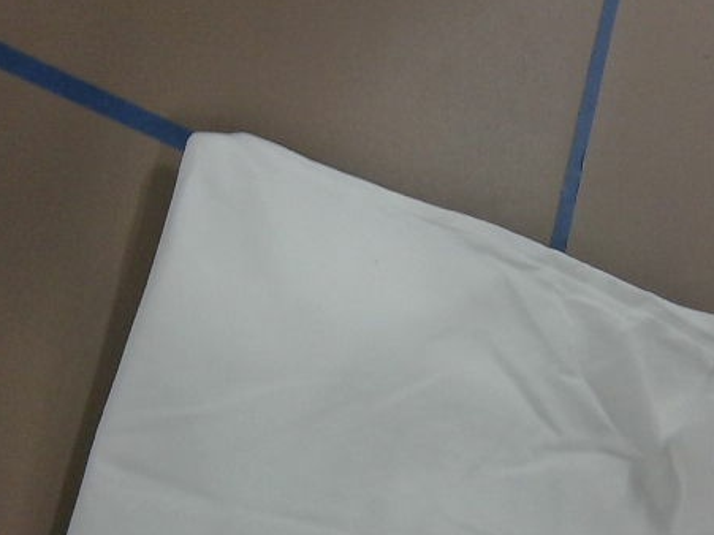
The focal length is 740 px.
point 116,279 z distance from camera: 296 mm
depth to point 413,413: 329 mm
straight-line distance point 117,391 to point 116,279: 45 mm
